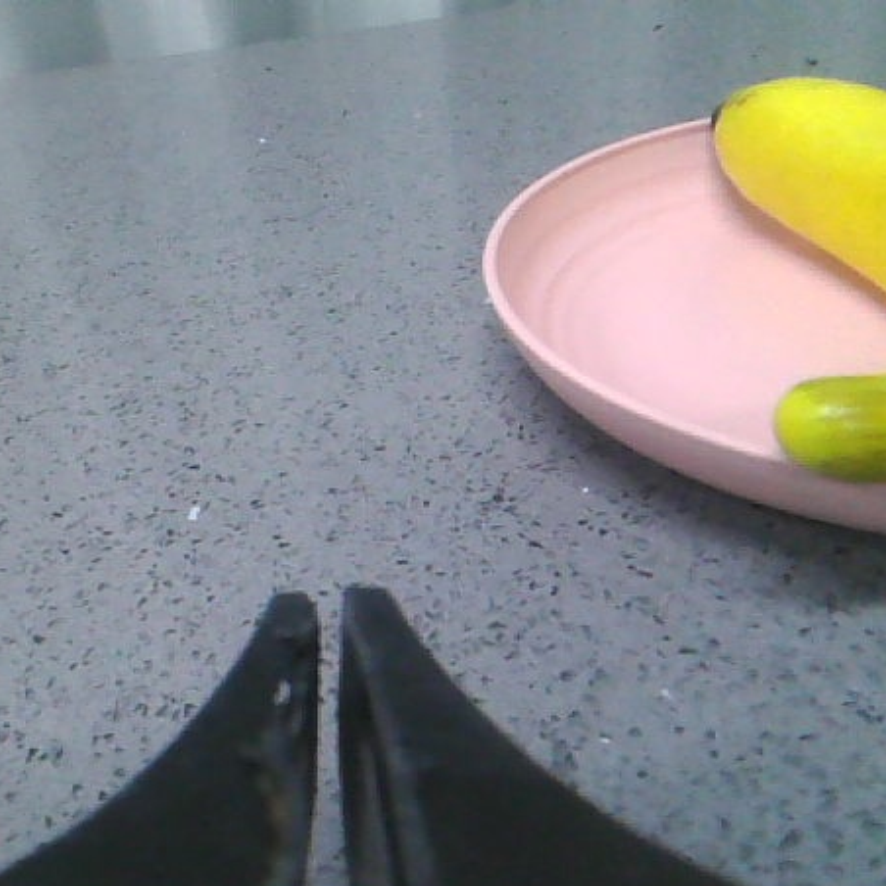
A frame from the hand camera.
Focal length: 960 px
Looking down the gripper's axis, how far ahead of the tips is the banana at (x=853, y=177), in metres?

around 0.145 m

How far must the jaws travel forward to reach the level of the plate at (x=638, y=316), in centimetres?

around 15.9 cm

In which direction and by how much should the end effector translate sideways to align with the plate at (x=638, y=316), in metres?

right 0.088 m

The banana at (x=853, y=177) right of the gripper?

yes

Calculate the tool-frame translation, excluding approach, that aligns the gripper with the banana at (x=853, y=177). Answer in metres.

right 0.131 m / up 0.046 m

